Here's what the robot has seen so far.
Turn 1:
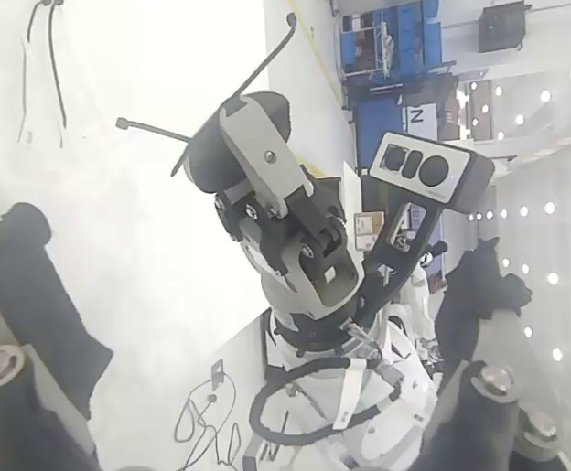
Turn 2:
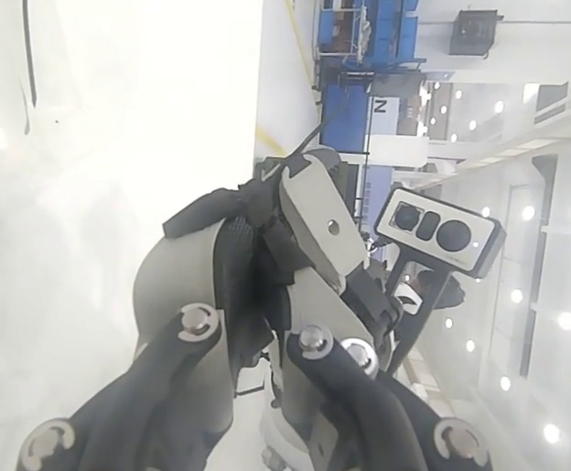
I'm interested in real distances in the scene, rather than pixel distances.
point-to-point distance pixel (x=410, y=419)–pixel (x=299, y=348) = 25 mm.
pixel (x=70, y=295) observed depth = 246 mm.
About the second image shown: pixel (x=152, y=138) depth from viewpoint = 334 mm.
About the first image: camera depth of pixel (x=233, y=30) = 579 mm.
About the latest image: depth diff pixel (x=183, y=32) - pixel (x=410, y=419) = 299 mm.
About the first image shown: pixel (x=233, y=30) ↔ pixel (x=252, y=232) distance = 464 mm.
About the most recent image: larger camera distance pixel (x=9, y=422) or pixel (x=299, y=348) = Pixel (x=9, y=422).
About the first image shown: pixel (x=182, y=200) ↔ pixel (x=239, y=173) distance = 223 mm.
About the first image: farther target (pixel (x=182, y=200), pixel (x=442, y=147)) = Pixel (x=182, y=200).
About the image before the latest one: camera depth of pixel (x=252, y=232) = 223 mm.
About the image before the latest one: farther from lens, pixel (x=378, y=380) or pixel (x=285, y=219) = Pixel (x=378, y=380).
